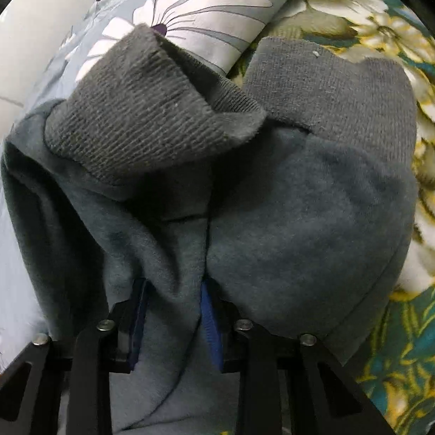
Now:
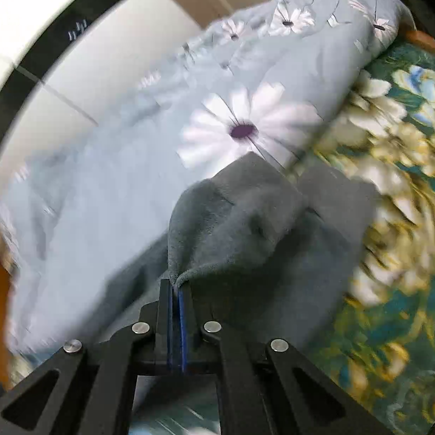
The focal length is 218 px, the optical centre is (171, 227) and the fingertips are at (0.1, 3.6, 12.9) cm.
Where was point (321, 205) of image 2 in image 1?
[305, 109]
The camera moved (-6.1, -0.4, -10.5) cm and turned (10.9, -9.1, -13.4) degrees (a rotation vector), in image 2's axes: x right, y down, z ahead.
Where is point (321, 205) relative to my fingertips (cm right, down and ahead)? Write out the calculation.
Match in image 1: (305, 109)
Lens distortion: too large to triangulate
Depth ≈ 17.4 cm
Right of the camera ≈ 14.7 cm
Down from the camera ≈ -2.2 cm
From the fingertips = (right, down, depth) - fingertips = (14.7, -2.2, 17.4) - (0.1, 3.6, 12.9) = (14.6, -5.8, 4.5) cm
Between the fingers? no
